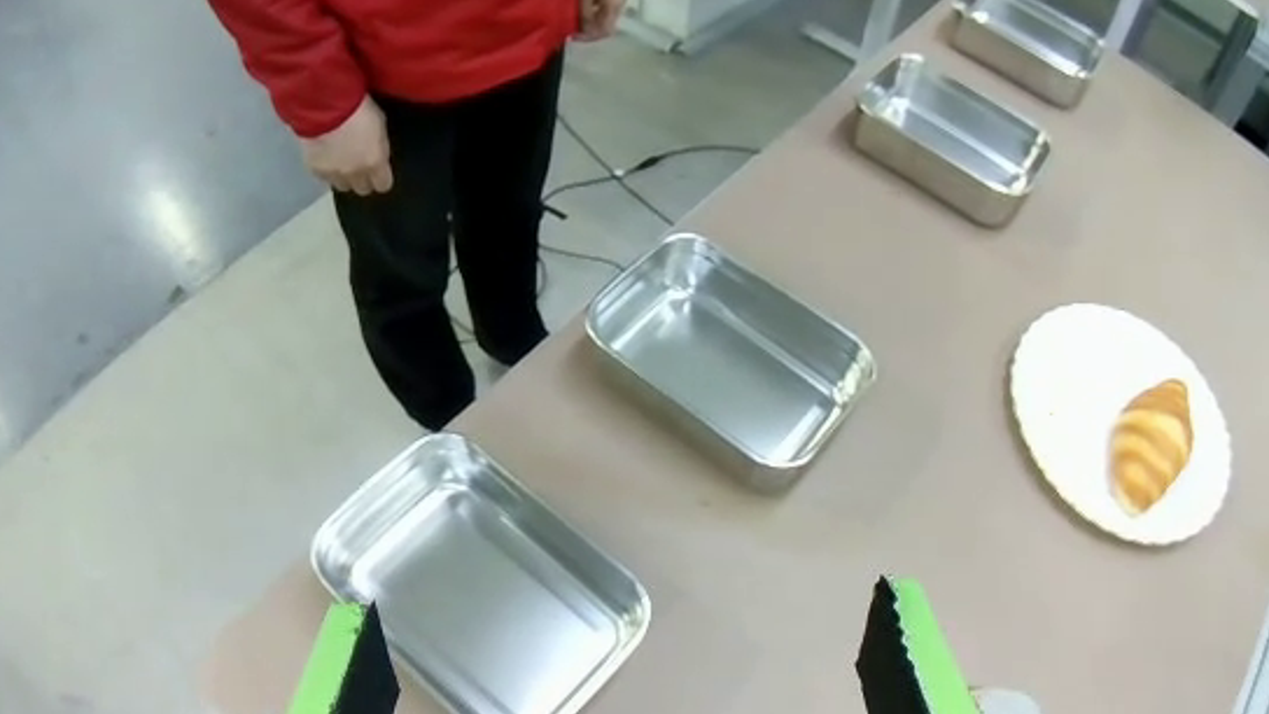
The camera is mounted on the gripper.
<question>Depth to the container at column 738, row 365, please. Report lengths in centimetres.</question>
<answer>61.2 cm.</answer>
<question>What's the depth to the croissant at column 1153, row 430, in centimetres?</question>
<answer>53.6 cm.</answer>
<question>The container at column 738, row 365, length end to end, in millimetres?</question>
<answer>186 mm.</answer>
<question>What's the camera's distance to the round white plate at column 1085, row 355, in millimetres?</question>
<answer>617 mm.</answer>
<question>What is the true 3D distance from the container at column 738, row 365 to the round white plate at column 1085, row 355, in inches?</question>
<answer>12.2 in.</answer>
